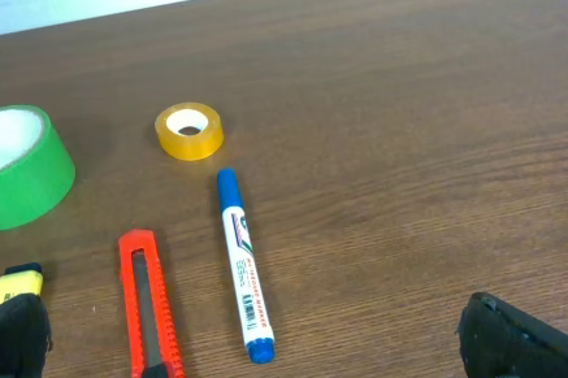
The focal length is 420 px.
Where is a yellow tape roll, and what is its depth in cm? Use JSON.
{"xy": [187, 124], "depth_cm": 36.4}
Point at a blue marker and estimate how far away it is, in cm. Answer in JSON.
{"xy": [256, 331], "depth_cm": 21.6}
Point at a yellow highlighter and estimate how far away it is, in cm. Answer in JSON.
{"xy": [20, 281], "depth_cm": 25.8}
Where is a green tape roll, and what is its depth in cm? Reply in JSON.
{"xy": [0, 169], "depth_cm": 27.9}
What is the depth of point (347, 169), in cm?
31.7
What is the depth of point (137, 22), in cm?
54.0
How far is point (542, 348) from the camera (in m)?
0.069
